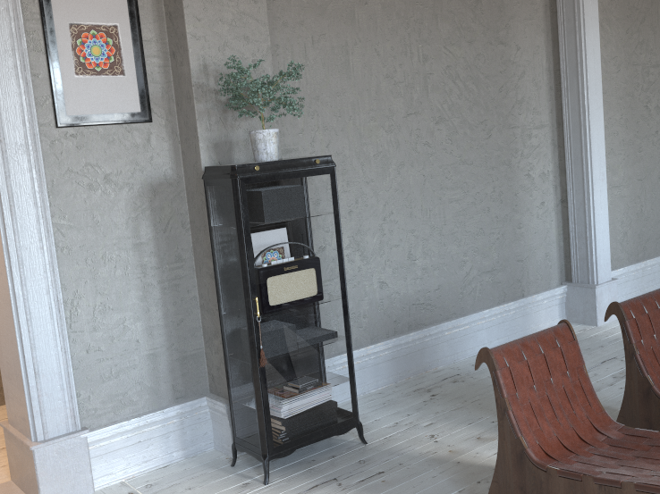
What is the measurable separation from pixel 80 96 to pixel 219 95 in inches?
24.6

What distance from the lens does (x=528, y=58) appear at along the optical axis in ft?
18.2

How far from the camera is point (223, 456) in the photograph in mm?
4064

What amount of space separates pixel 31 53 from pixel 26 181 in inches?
22.3

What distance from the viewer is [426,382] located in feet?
16.0

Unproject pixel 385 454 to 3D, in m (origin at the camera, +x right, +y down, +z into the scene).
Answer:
(0.27, 1.01, 3.86)

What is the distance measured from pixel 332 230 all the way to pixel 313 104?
977 mm

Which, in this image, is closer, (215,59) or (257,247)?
(257,247)

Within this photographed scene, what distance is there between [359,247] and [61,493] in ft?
6.77

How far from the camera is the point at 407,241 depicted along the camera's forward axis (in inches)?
195

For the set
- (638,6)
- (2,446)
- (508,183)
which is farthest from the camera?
(638,6)

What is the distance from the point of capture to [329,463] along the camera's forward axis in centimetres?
383

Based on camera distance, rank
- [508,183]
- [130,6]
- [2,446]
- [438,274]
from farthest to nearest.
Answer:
[508,183] → [438,274] → [2,446] → [130,6]

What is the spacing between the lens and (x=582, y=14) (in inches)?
215

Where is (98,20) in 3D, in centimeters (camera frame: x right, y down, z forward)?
(-107, -105, 372)

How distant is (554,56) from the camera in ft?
18.7

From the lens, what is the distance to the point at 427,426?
13.6 feet

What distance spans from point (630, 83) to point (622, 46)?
309 millimetres

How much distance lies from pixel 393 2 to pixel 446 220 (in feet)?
4.65

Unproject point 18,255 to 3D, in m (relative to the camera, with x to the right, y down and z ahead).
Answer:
(-1.36, 0.03, 3.56)

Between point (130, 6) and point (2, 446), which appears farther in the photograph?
point (2, 446)

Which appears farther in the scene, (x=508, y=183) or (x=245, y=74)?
(x=508, y=183)

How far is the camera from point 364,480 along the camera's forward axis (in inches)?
142
